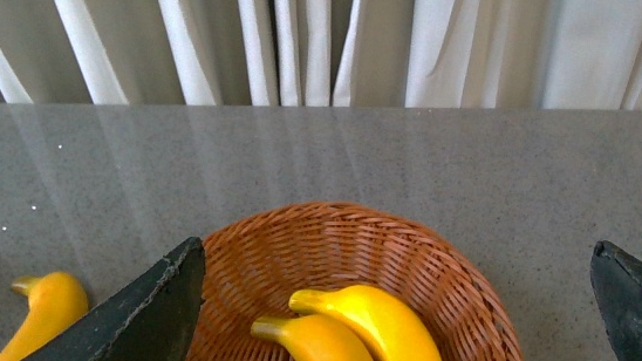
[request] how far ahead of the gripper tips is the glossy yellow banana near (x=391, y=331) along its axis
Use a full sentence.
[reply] Measured along the approach axis, the fingertips are short of the glossy yellow banana near (x=391, y=331) by 4.6 inches.
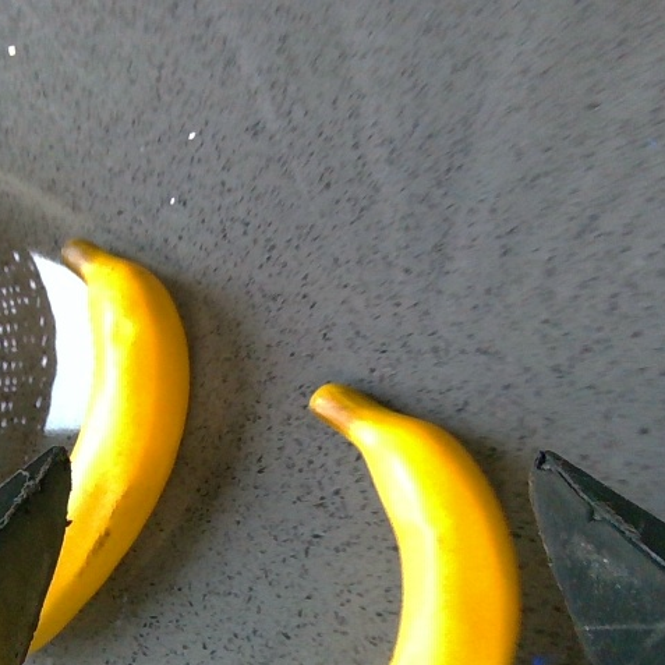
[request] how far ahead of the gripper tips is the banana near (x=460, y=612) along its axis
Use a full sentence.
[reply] Measured along the approach axis, the fingertips are short of the banana near (x=460, y=612) by 1.1 inches.
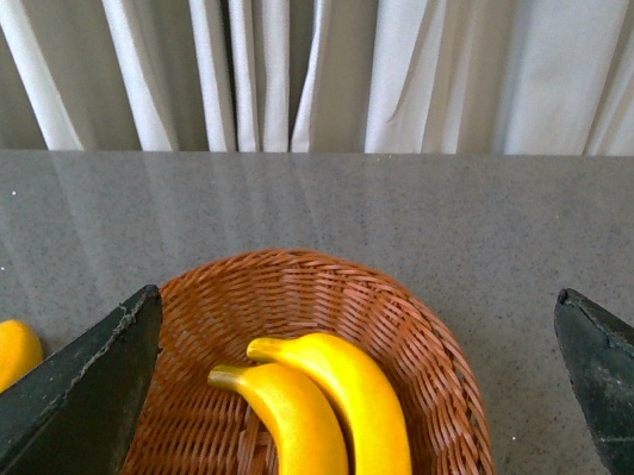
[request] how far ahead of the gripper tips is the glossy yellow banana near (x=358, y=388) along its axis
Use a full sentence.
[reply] Measured along the approach axis, the fingertips are short of the glossy yellow banana near (x=358, y=388) by 4.3 inches.
